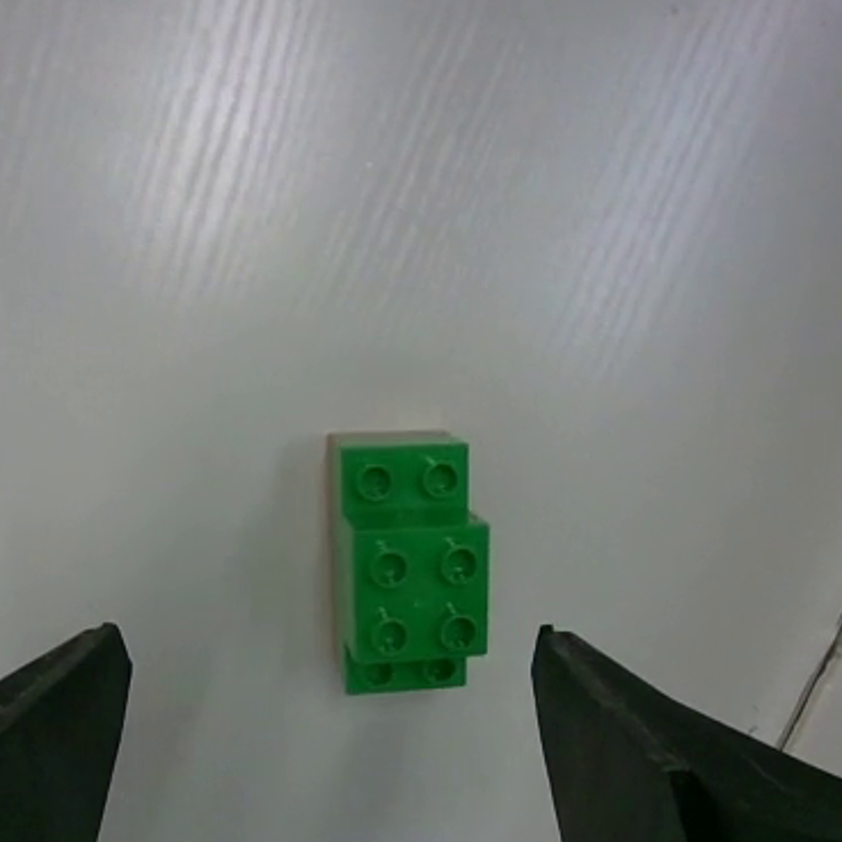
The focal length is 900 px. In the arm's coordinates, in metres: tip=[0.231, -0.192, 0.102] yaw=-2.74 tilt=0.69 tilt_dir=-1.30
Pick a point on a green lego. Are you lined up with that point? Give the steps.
Green lego: at (412, 550)
Going straight down, the gripper lands at: (303, 542)
Gap right in the picture ~ 0.022 m
Gap up in the picture ~ 0.007 m
Picture right, in the arm's axes = (cos(yaw), sin(yaw)) = (cos(-2.74), sin(-2.74)) = (-0.920, -0.391)
Picture up, in the arm's axes = (-sin(yaw), cos(yaw)) = (0.391, -0.920)
Move = gap right * picture right + gap up * picture up = 0.022 * (-0.920, -0.391) + 0.007 * (0.391, -0.920) = (-0.018, -0.015) m
New position = tip + move = (0.231, -0.192) + (-0.018, -0.015) = (0.213, -0.207) m
Length of the move = sqrt((-0.018)**2 + (-0.015)**2) = 0.023 m
Lined up (within 0.02 m)? 0.023 >= 0.02, so no
